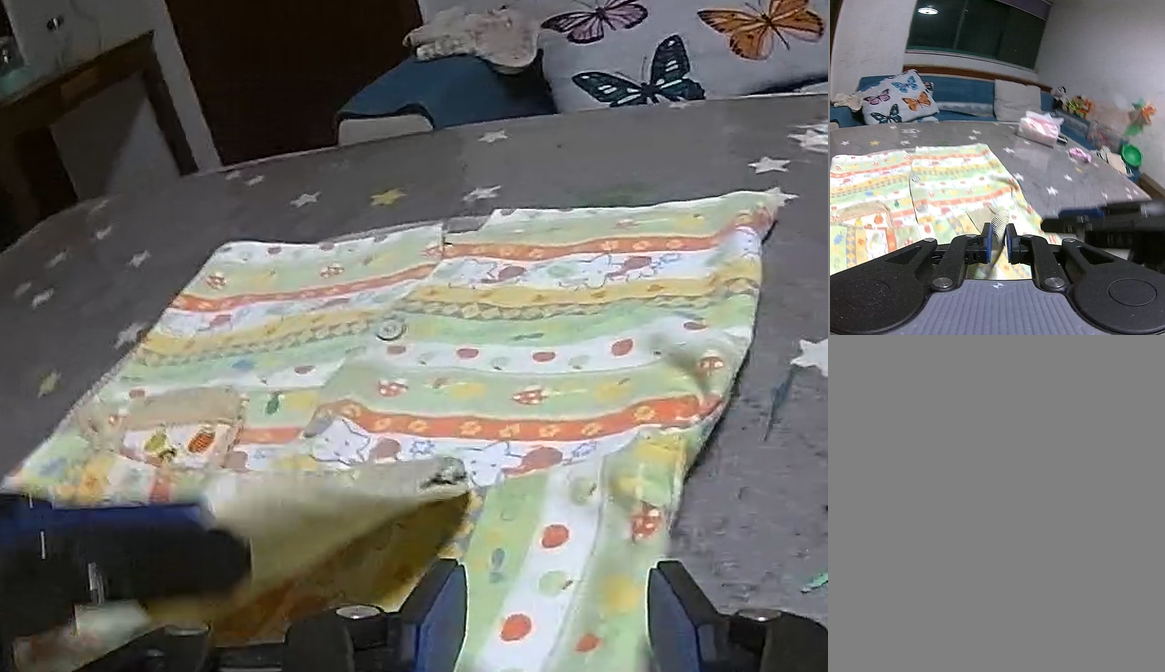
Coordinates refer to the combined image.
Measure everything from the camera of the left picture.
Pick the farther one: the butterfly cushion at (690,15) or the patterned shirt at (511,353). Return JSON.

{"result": "butterfly cushion"}

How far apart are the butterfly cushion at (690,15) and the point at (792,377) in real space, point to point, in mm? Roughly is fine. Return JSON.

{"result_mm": 1343}

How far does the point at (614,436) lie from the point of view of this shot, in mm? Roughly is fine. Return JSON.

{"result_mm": 254}

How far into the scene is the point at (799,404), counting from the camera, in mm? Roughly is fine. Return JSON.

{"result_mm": 242}

